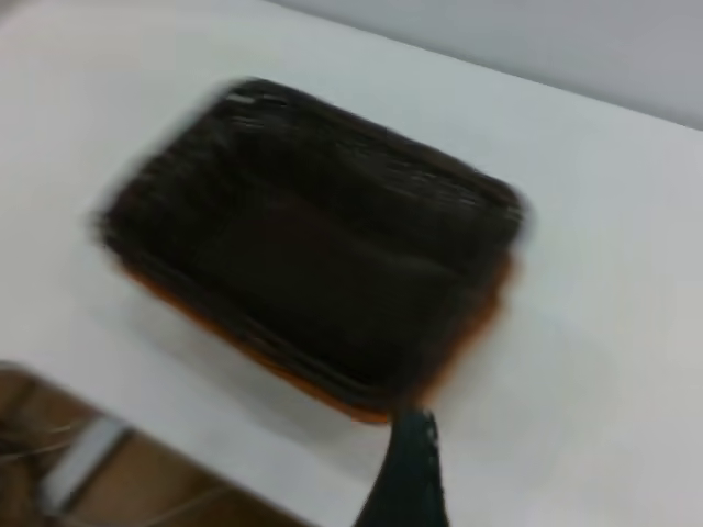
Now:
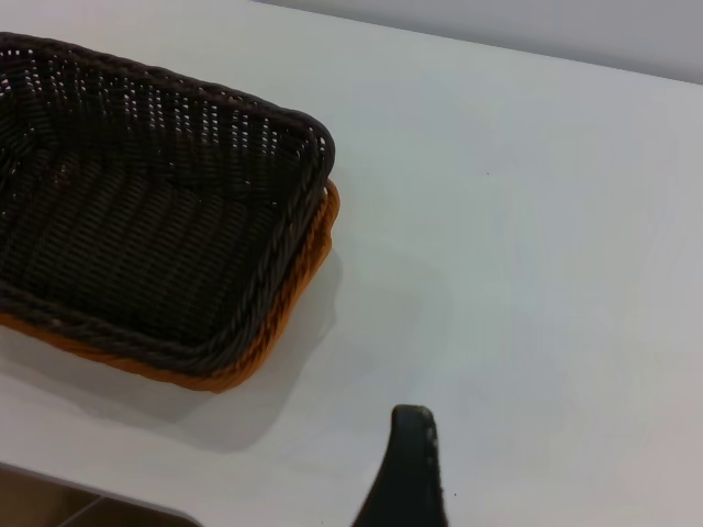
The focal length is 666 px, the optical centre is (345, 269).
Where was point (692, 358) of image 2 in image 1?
out of view
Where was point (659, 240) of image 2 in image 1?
out of view
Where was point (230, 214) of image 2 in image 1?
[419, 269]
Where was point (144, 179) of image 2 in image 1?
[347, 225]
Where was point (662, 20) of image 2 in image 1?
out of view
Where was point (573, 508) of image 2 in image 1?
out of view
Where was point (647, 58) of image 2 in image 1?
out of view
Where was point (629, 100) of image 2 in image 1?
out of view
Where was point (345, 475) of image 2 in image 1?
out of view
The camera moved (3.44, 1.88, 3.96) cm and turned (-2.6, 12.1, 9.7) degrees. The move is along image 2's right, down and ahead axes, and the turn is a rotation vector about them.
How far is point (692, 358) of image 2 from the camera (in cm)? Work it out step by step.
Match in image 1: out of view, so can't triangulate
Depth: about 52.6 cm
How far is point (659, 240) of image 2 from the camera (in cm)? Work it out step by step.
Match in image 1: out of view, so can't triangulate
Depth: about 59.0 cm
